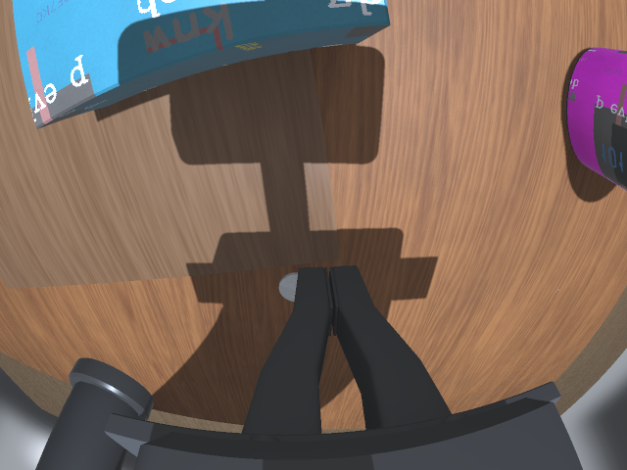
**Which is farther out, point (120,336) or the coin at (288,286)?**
point (120,336)

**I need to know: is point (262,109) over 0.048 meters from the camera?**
yep

